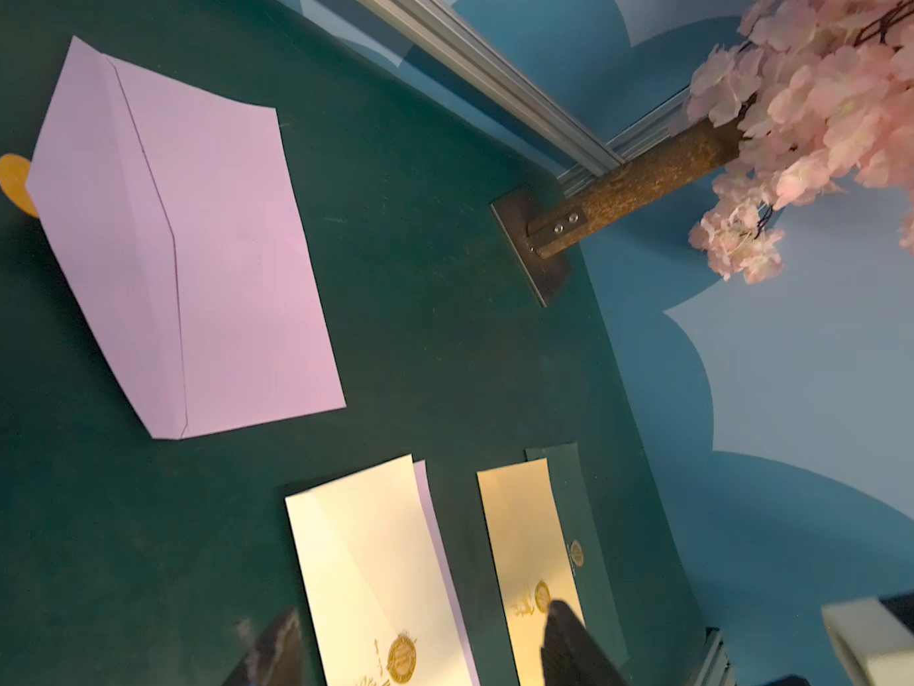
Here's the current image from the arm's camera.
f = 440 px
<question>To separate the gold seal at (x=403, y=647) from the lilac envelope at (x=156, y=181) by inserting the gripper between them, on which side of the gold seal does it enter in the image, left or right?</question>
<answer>Left</answer>
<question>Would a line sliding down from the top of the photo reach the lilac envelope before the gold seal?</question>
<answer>Yes</answer>
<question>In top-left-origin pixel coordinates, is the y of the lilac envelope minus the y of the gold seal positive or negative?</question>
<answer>Negative</answer>
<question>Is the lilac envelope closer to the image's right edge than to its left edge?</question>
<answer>No</answer>
